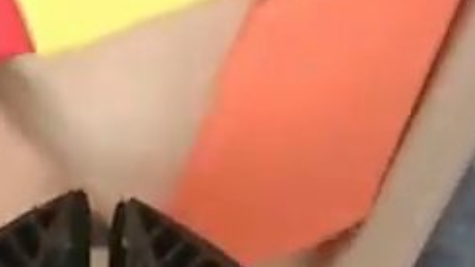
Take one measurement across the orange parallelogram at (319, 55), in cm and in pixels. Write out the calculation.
True size ≈ 2.6 cm
Edges: (244, 20), (417, 102)
Apparent size = √((417 − 244)² + (102 − 20)²) = 191 px
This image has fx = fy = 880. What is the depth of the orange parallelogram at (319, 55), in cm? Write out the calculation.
Distance from the camera = focal length × true size / apparent size = 880 × 2.6 / 191 = 12.0 cm
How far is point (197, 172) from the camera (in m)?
0.120
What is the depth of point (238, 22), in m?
0.122
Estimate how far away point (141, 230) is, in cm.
11.0
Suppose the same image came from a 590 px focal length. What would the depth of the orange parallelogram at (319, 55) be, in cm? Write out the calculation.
Distance from the camera = focal length × true size / apparent size = 590 × 2.6 / 191 = 8.0 cm
